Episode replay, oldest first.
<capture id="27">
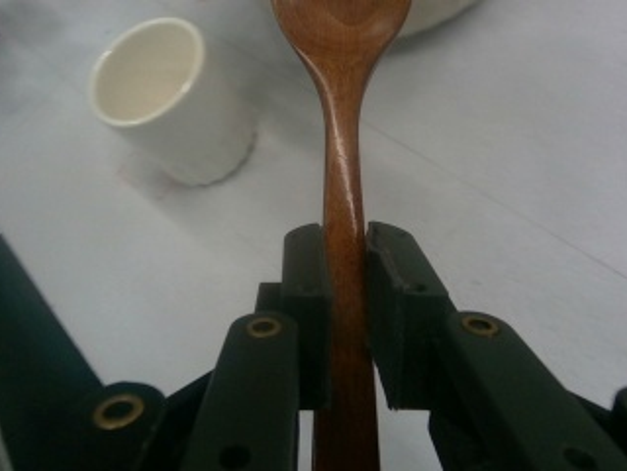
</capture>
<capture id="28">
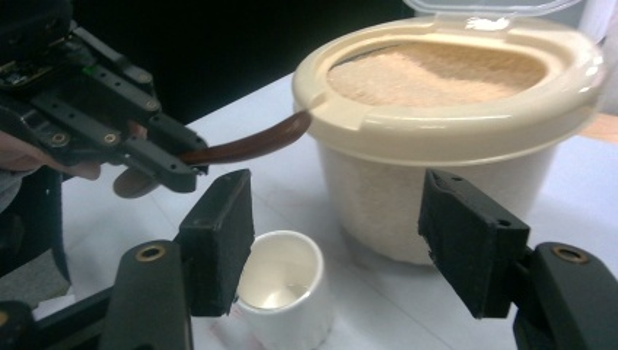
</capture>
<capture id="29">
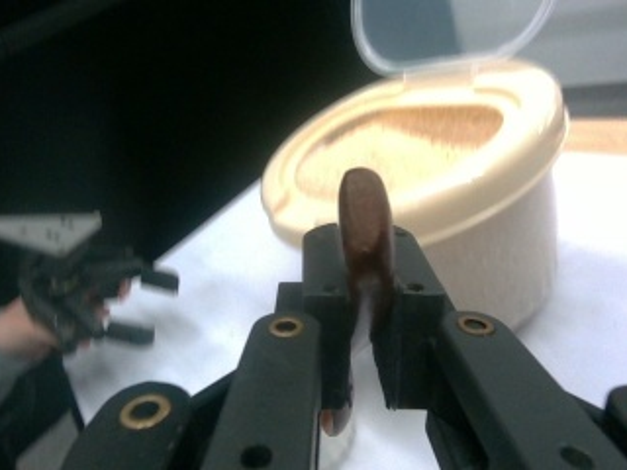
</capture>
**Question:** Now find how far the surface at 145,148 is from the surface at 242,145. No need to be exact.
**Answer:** ~29 cm.

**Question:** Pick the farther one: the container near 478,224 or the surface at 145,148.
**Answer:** The surface at 145,148.

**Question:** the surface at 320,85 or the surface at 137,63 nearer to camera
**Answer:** The surface at 137,63.

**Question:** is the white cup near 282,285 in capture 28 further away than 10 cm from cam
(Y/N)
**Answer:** Y.

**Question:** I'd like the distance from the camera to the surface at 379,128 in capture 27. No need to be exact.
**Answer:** ~23 cm.

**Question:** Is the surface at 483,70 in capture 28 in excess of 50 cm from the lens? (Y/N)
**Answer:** N.

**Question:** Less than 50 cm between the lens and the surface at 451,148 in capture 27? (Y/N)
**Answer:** Y.

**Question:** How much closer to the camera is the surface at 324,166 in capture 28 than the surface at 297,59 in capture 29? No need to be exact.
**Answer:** 112 cm.

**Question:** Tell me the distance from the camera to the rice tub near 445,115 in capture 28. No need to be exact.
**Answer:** ~16 cm.

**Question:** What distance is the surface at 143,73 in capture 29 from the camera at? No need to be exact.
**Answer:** ~112 cm.

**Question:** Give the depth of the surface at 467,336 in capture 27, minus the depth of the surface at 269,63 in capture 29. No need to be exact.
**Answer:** -126 cm.

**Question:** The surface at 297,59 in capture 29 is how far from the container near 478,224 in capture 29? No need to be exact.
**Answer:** ~129 cm.

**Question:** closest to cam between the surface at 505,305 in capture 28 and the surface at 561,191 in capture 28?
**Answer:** The surface at 505,305 in capture 28.

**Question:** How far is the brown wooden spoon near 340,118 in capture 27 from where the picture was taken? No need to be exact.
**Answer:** ~11 cm.

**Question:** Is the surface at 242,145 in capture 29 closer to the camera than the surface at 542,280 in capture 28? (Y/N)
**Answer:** N.

